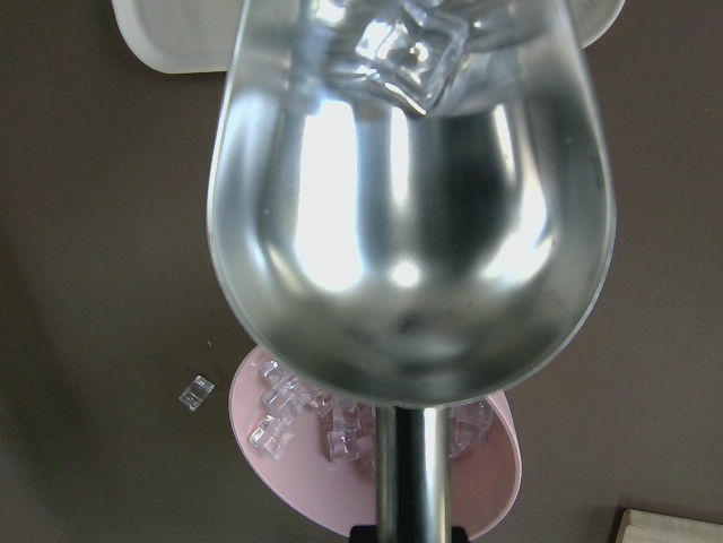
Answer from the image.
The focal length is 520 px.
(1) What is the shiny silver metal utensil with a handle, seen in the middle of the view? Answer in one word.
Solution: Scoop
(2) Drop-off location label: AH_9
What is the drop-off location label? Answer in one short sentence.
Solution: The drop-off location label is AH_9.
(3) How do the scoop at (412, 226) and pixel (365, 485) compare, which is closer to the camera?
Solution: That's the scoop at (412, 226).
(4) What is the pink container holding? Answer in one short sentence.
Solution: Clear plastic-looking pieces are in the pink container.
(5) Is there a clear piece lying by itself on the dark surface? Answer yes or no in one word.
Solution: Yes
